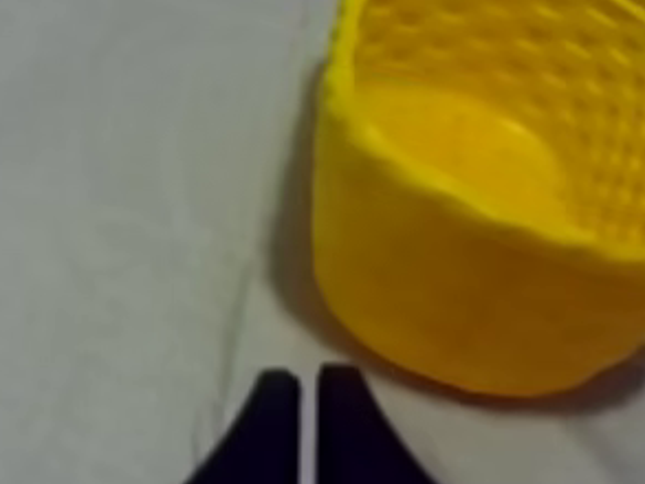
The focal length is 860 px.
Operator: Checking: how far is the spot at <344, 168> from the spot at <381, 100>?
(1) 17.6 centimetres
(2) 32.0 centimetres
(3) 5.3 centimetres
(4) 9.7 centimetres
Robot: 1
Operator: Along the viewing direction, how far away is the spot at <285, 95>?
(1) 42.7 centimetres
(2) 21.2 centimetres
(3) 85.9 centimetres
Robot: 1
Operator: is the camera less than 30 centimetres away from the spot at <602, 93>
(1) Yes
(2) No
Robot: 2
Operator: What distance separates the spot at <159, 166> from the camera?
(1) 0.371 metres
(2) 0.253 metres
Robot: 1
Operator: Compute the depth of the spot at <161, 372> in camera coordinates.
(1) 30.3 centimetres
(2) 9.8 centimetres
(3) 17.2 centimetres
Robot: 1
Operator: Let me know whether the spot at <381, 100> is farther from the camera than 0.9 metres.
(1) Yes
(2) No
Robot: 2
